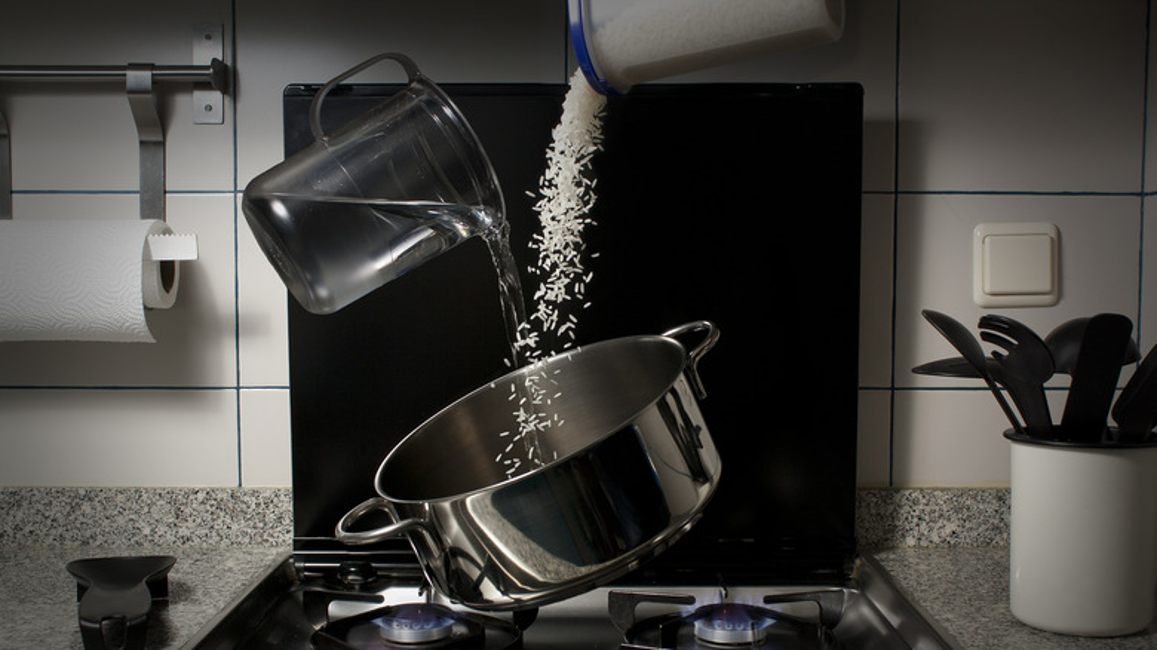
Looking through the camera, the black kitchen utensil at column 1095, row 377 is about 78 cm away.
From the lens, the burner cap at column 732, row 625 is about 83 cm away.
The image puts the white switch plate at column 1016, row 264 at a depth of 100 cm.
Judging by eye, the glass measuring pitcher at column 373, row 195 is 76 cm from the camera.
